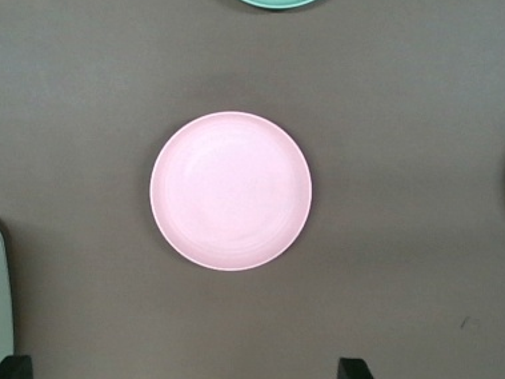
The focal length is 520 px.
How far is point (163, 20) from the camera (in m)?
0.629
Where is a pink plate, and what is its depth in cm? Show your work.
Pixel: (232, 190)
Opposite edges: (149, 190), (312, 190)
Span in the image = 312 - 149 = 163 px
Real span: about 20.1 cm
Depth = focal length * real span / span in the image = 520 * 20.1 / 163 = 64.1 cm
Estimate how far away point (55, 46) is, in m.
0.633
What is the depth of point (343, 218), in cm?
66.6
